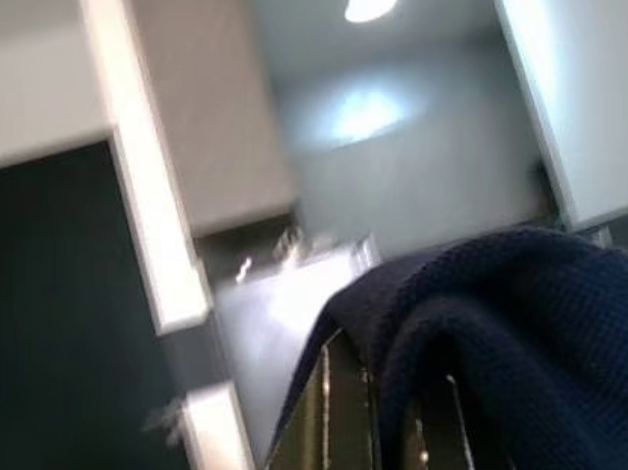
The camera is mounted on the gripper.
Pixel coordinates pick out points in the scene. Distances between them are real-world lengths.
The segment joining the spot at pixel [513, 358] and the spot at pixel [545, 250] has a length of 1.6 centimeters.
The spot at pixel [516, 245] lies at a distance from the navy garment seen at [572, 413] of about 2.3 centimeters.
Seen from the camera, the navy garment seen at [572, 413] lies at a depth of 7.7 centimeters.
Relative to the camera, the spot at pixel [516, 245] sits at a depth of 8.2 centimeters.
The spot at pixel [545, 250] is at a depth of 8.2 centimeters.
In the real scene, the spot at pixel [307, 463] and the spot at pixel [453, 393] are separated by 2.1 centimeters, point to point.
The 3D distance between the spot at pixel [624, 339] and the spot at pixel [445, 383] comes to 2.3 centimeters.
